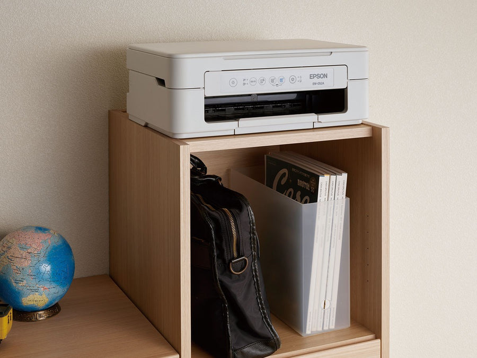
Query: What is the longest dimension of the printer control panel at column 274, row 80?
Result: About 0.26 meters.
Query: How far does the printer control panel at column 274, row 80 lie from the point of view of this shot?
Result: About 1.72 meters.
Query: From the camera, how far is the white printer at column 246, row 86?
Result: About 1.70 meters.
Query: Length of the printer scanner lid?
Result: About 0.45 meters.
